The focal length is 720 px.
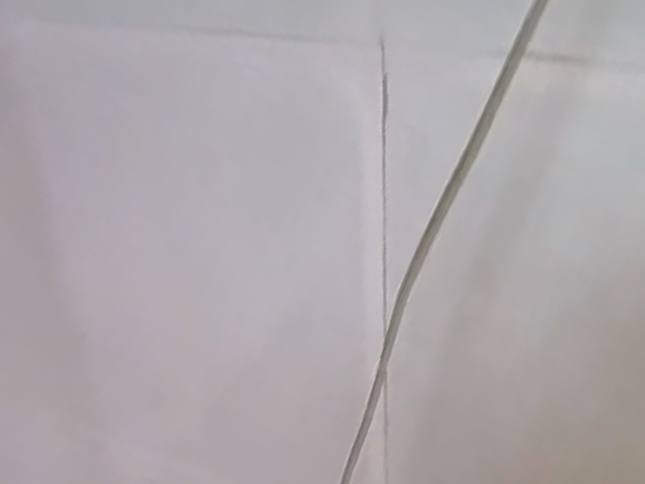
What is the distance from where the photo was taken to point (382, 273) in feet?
1.057

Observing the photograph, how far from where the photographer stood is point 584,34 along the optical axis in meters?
0.240

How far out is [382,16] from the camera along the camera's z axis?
0.878 feet

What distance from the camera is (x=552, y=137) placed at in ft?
0.868

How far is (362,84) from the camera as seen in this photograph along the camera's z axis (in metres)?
0.285

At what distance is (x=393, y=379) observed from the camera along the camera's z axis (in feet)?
1.153

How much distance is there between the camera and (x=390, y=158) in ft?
0.969

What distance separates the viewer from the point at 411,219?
1.005 ft
